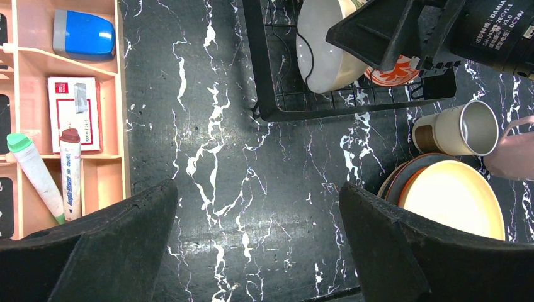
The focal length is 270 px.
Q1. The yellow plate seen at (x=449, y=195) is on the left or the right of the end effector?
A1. right

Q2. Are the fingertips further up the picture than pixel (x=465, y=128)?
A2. no

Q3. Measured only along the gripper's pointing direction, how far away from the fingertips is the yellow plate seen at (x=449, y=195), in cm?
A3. 12.5 cm

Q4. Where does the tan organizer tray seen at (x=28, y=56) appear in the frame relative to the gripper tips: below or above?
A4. above

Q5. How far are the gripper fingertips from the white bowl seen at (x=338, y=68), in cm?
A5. 19.0 cm

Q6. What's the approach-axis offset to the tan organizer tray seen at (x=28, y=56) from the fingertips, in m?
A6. 0.106 m

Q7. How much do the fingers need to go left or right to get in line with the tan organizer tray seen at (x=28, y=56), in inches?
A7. 6.9 in to the left

